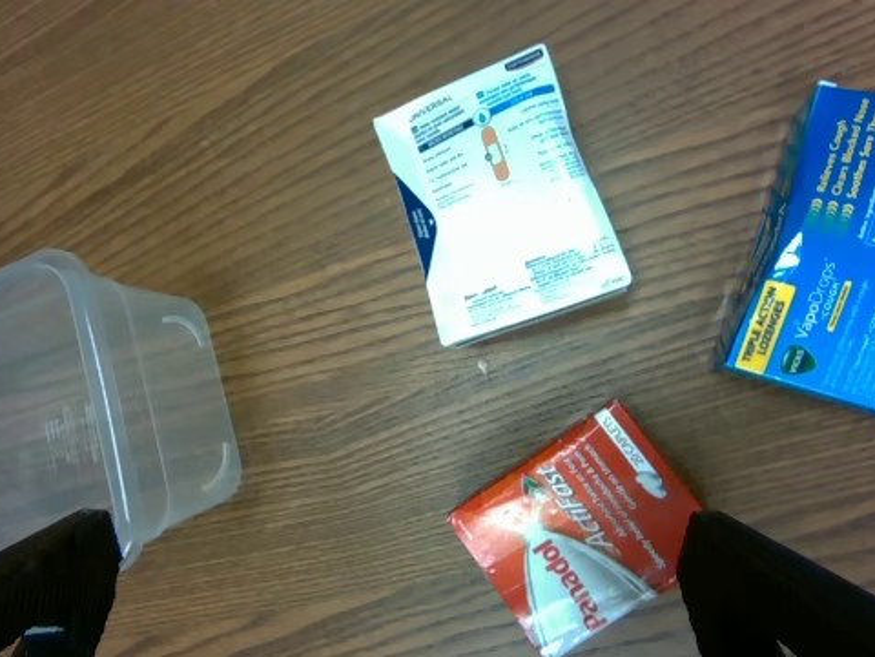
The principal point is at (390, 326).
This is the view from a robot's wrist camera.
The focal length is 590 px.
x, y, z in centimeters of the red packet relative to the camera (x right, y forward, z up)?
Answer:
7.3, 23.6, -8.2
